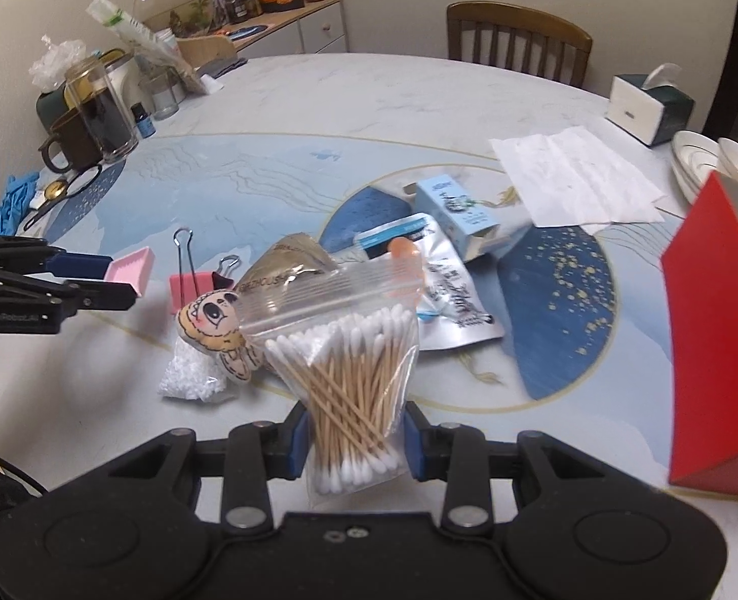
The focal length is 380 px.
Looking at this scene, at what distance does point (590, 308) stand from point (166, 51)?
0.693m

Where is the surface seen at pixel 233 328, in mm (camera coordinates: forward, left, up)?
(204, 77, -15)

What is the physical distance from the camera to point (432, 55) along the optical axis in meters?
1.082

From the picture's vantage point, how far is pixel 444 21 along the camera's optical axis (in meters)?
0.958

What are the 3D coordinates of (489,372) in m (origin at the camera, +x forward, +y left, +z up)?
(0.231, -0.078, -0.046)

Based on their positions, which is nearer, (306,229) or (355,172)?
(306,229)

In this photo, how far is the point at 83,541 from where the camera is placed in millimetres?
37

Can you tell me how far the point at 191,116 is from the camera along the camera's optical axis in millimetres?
512

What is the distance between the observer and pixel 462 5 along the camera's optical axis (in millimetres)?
863

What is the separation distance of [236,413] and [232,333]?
60mm

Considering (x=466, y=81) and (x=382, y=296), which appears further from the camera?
(x=466, y=81)

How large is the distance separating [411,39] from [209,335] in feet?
4.162

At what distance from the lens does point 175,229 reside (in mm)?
342

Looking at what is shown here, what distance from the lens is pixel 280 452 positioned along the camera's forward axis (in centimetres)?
9.1

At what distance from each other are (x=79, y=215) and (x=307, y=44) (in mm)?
836

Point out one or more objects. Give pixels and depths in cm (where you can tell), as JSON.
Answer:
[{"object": "red box", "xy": [716, 339]}, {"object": "small doll", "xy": [214, 329], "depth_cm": 19.7}, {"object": "table", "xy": [316, 107], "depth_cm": 46.3}, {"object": "blue carton", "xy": [455, 212], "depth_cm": 27.1}, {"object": "pink clip", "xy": [189, 280], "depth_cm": 25.6}, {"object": "clear zip bag", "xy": [348, 380]}]

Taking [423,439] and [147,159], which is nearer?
[423,439]

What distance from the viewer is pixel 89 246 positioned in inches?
13.84
